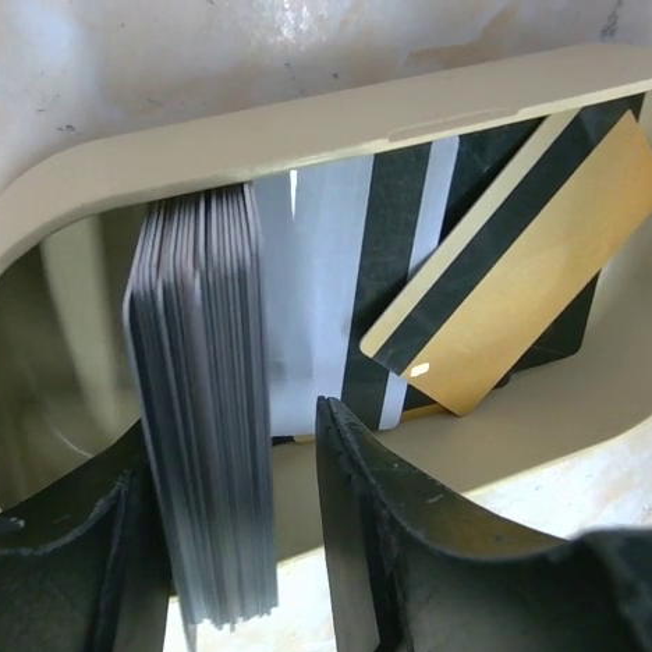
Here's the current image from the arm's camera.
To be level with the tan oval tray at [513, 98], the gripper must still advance 1 inch.
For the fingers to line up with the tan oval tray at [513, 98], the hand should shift 2 inches to the right.
